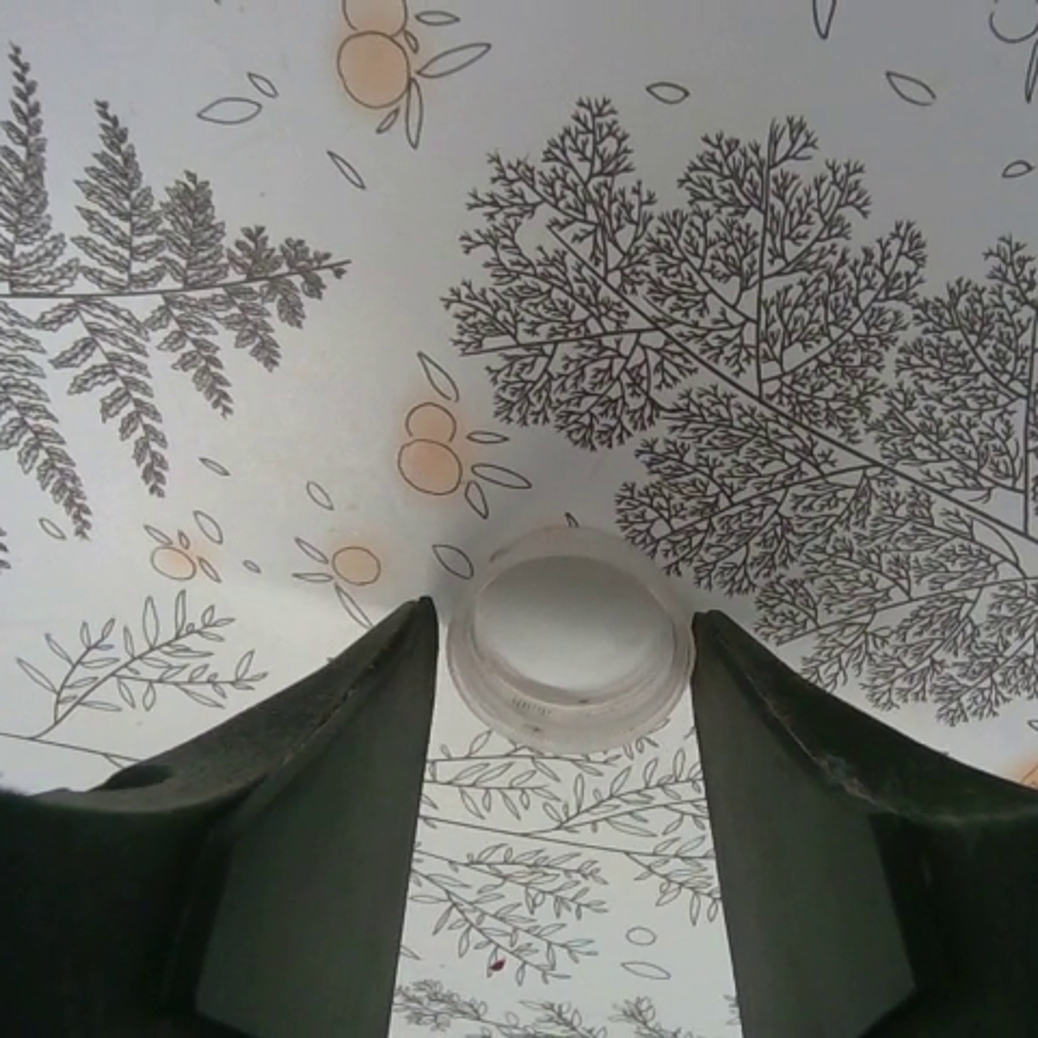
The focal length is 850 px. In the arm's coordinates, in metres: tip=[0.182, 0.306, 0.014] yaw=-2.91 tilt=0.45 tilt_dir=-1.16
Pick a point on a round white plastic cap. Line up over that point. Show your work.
Round white plastic cap: pixel (569, 630)
Spot straight below the gripper: (563, 621)
Offset right in the picture ≈ 0.002 m
Offset up in the picture ≈ -0.001 m
Picture right, in the arm's axes = (cos(yaw), sin(yaw)) = (cos(-2.91), sin(-2.91)) = (-0.973, -0.230)
Picture up, in the arm's axes = (-sin(yaw), cos(yaw)) = (0.230, -0.973)
Move = offset right × picture right + offset up × picture up = 0.002 × (-0.973, -0.230) + (-0.001) × (0.230, -0.973) = (-0.002, 0.001) m
Target = tip + move = (0.182, 0.306) + (-0.002, 0.001) = (0.180, 0.307) m
Distance to move = √((-0.002)² + 0.001²) = 0.002 m
Lined up already (within 0.02 m)? 0.002 < 0.02, so yes
